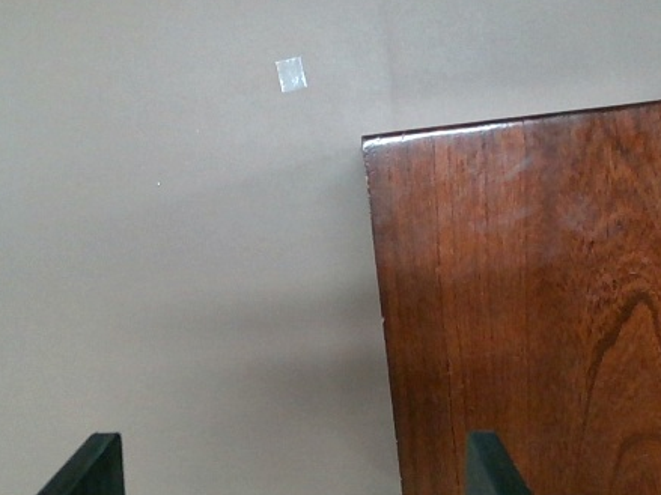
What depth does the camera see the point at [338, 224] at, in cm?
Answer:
about 56.7cm
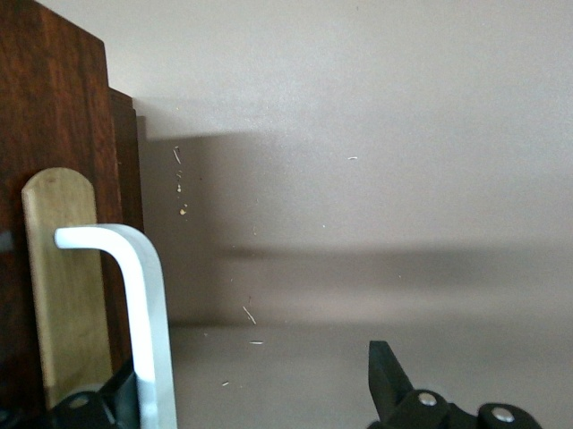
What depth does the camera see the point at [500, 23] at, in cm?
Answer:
about 23.6cm
